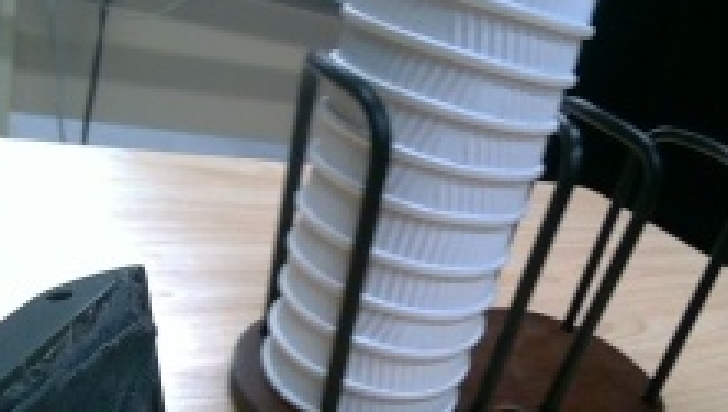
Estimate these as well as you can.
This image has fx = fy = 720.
What is the distance between the camera and the spot at pixel (x=140, y=74) in centimeters? Format: JSON
=> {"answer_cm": 155.6}
What is the distance between the camera and the spot at pixel (x=4, y=225) in centimeters? Format: JSON
=> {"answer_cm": 35.4}
What is the distance between the camera and the spot at pixel (x=347, y=288) in centimeters? Format: JSON
=> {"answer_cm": 22.3}
What is the distance between the camera and the spot at pixel (x=667, y=77) in centimeters? Format: JSON
=> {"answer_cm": 144.9}
What is the distance between the camera and the spot at pixel (x=429, y=169) in centimeters? Format: JSON
=> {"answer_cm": 21.6}
What is the distance between the camera and the spot at pixel (x=70, y=100) in centimeters? Format: JSON
=> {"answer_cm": 151.5}
